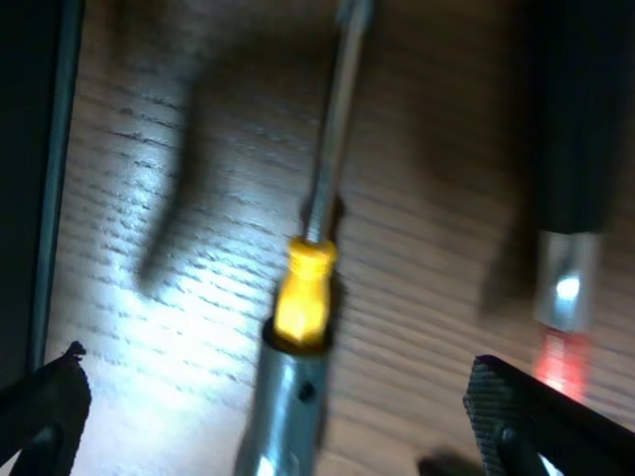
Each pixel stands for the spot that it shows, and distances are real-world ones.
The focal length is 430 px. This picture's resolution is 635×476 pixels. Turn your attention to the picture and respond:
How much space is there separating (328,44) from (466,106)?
0.03 m

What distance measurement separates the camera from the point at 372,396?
12.6 centimetres

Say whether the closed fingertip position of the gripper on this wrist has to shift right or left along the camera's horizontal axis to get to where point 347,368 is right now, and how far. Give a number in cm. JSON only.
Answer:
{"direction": "right", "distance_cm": 1.8}

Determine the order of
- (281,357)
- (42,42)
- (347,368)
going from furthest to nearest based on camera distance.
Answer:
(347,368) > (281,357) > (42,42)

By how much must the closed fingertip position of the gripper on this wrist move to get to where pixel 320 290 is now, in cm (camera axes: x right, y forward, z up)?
(1.1, 0.3, 2.3)

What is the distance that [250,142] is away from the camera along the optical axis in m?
0.09

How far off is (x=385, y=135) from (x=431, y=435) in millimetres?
93

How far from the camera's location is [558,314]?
0.10 meters

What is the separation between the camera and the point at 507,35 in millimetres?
85

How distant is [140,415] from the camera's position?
5.13 inches

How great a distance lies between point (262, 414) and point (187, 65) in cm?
8.5

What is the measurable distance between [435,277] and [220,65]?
0.07 m

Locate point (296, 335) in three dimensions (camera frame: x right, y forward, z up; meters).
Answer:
(-0.005, 0.100, -0.022)

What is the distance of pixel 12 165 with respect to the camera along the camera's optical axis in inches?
3.18

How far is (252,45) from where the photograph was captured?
0.09 meters

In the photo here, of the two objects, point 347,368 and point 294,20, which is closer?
point 294,20

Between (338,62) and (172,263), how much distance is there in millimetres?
62

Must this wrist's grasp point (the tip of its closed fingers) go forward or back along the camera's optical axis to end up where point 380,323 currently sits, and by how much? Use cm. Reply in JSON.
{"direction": "forward", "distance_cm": 1.9}

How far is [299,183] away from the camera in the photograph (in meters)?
0.10

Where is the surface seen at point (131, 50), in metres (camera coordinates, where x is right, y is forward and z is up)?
(-0.038, 0.084, 0.038)

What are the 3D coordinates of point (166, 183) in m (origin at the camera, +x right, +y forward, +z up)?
(-0.035, 0.097, 0.013)

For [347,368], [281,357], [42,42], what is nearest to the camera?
[42,42]

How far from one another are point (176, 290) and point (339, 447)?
0.07 metres

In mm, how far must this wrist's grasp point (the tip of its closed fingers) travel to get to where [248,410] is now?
40

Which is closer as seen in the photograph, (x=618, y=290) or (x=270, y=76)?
(x=270, y=76)

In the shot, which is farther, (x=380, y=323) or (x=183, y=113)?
(x=380, y=323)

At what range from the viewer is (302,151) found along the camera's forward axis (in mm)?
94
